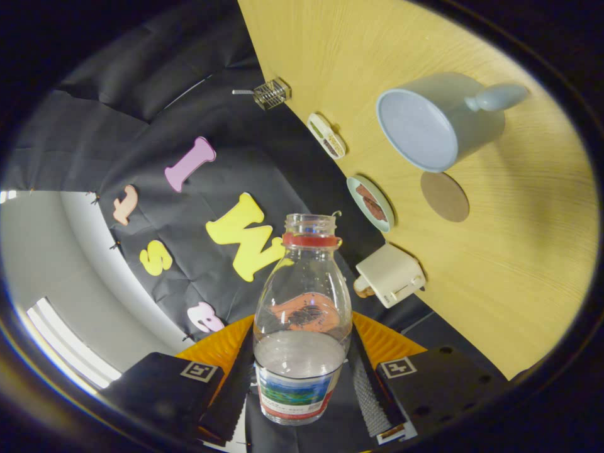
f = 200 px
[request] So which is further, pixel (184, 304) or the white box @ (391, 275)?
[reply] Pixel (184, 304).
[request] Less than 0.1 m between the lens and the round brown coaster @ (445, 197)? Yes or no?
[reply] no
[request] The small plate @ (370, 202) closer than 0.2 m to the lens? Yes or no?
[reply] no
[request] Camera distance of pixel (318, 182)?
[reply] Close to 0.793 m.
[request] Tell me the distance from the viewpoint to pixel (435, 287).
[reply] Roughly 0.475 m from the viewpoint.
